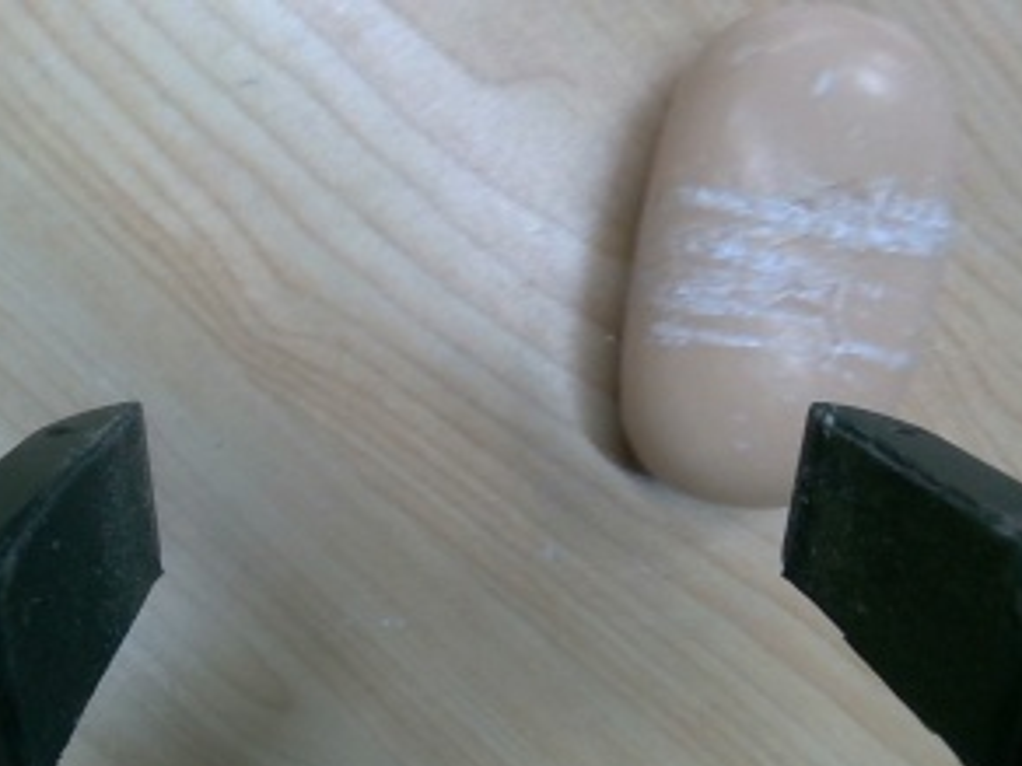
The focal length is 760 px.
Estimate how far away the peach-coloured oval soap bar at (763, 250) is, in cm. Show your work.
Actual size ~ 5.4 cm
Endpoints: (640, 228), (936, 283)
Size in the image = sqrt((936 - 640)**2 + (283 - 228)**2) = 301 px
Distance = focal length * actual size / size in the image = 760 * 5.4 / 301 = 13.6 cm
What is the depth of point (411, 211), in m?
0.148
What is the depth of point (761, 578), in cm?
16.9
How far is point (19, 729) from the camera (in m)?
0.066
